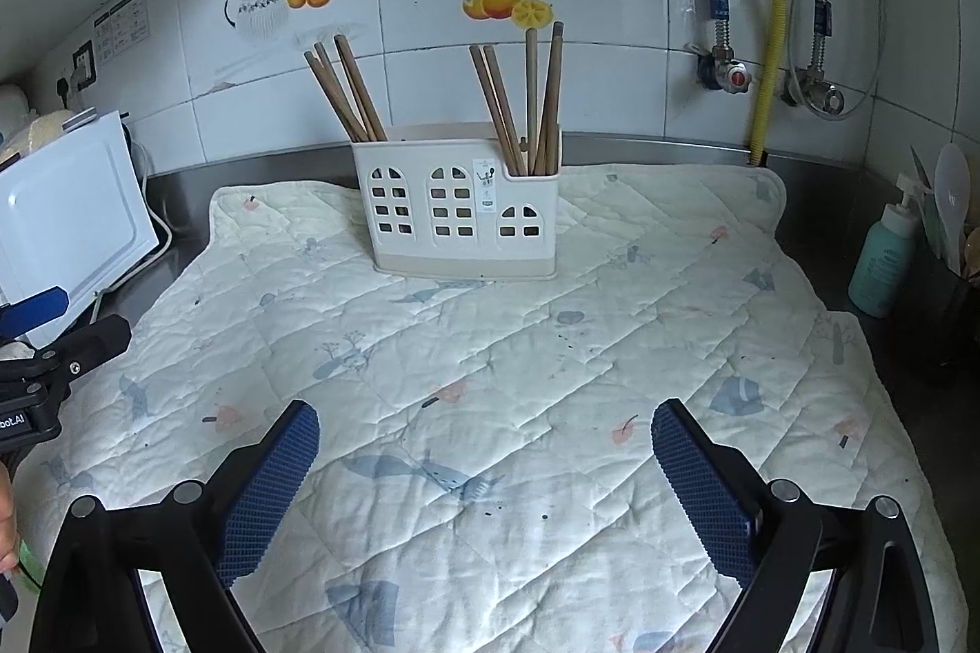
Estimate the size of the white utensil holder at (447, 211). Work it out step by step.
True span ≈ 18.8 cm
Edges: (362, 201), (556, 199)
Span in pixels = √((556 − 362)² + (201 − 199)²) = 194 px
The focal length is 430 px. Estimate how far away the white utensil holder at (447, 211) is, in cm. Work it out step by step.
Distance = focal length × true span / span in pixels = 430 × 18.8 / 194 = 41.7 cm
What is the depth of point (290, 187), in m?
0.518
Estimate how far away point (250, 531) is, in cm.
6.7
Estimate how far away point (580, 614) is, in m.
0.160
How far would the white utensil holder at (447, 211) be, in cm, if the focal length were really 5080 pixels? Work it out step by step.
Distance = focal length × true span / span in pixels = 5080 × 18.8 / 194 = 492.3 cm
